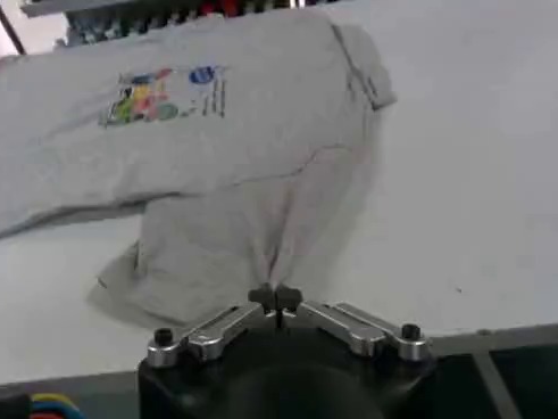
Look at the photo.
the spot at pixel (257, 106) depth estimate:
41.3 cm
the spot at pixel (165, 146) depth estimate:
37.7 cm
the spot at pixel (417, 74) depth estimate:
42.8 cm
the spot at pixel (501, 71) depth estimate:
41.2 cm
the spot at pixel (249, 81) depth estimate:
45.8 cm
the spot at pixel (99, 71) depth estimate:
54.7 cm
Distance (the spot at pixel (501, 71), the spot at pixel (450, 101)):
8.6 cm
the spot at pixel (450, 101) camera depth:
38.0 cm
